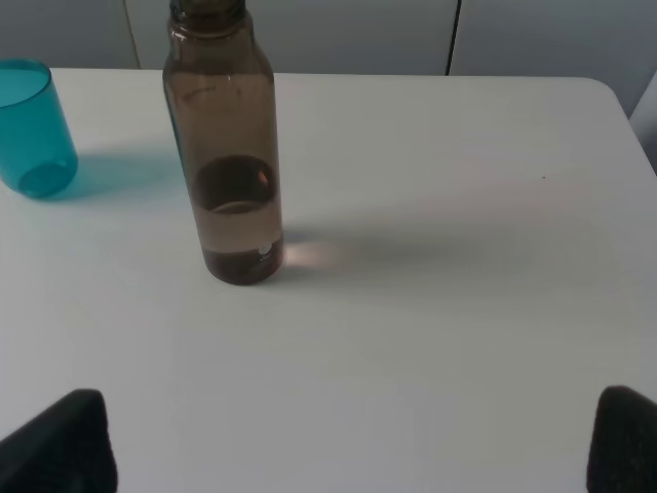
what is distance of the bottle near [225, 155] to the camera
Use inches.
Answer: In camera coordinates, the bottle near [225, 155] has a depth of 14.1 inches.
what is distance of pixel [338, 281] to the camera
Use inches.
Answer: In camera coordinates, pixel [338, 281] has a depth of 18.2 inches.
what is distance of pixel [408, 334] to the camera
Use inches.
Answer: In camera coordinates, pixel [408, 334] has a depth of 17.1 inches.
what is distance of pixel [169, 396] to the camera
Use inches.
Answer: In camera coordinates, pixel [169, 396] has a depth of 15.6 inches.
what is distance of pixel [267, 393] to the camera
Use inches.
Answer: In camera coordinates, pixel [267, 393] has a depth of 15.8 inches.
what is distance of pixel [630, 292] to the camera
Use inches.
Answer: In camera coordinates, pixel [630, 292] has a depth of 18.5 inches.
